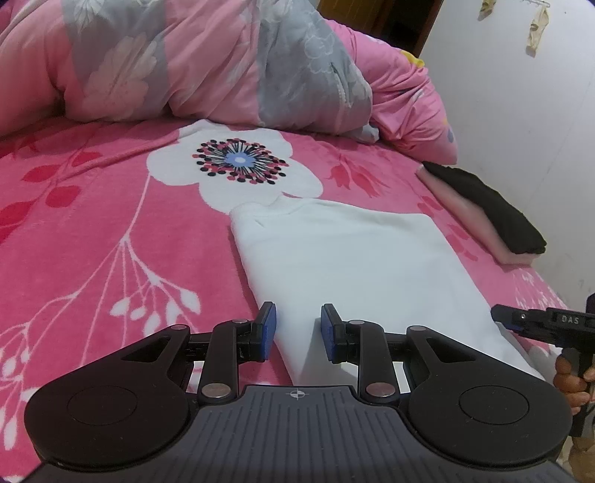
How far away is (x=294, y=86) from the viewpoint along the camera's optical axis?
42.2cm

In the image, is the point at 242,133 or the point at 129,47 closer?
the point at 129,47

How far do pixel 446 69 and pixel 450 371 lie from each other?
1.932 metres

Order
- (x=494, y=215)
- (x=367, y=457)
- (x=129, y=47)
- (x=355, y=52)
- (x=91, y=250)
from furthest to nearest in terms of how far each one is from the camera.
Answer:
(x=355, y=52) → (x=494, y=215) → (x=129, y=47) → (x=91, y=250) → (x=367, y=457)

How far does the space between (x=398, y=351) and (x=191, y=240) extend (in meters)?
0.191

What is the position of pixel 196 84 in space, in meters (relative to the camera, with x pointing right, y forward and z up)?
(-0.146, 0.336, 0.233)

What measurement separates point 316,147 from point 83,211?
1.288ft

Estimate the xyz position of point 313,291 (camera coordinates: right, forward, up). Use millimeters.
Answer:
(11, 179, -30)

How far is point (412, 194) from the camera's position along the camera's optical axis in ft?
1.618

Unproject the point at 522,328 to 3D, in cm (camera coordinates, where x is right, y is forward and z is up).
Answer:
(22.9, 20.4, -8.5)

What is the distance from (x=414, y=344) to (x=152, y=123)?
435 mm

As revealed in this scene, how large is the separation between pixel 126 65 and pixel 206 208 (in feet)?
0.743

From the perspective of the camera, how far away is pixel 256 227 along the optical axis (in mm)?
228

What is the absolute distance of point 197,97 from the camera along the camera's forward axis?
0.366m

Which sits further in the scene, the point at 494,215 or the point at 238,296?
the point at 494,215

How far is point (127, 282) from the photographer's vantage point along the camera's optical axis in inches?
6.81

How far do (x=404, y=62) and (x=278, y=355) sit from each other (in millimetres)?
719

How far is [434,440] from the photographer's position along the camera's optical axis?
4.1 cm

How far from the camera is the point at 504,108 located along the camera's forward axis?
3.336 ft

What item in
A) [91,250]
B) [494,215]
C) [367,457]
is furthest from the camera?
[494,215]

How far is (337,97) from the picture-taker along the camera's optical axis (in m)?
0.444

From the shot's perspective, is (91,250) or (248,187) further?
(248,187)

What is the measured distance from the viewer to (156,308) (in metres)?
0.167
